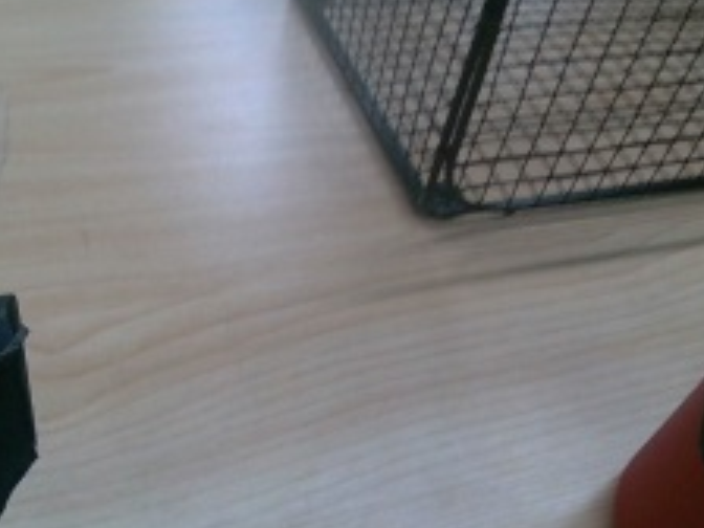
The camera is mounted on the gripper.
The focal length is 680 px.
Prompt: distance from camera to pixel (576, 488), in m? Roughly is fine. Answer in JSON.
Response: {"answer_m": 0.21}

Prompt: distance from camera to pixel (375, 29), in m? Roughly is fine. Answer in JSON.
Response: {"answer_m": 0.37}

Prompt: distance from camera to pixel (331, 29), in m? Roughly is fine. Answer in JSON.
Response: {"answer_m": 0.36}

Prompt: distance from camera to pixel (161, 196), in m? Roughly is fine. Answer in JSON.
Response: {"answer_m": 0.26}

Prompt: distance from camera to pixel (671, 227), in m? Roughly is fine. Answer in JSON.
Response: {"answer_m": 0.29}

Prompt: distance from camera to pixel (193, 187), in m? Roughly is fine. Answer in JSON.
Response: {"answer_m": 0.27}

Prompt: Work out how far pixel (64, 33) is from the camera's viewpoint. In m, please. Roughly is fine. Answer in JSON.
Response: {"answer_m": 0.33}

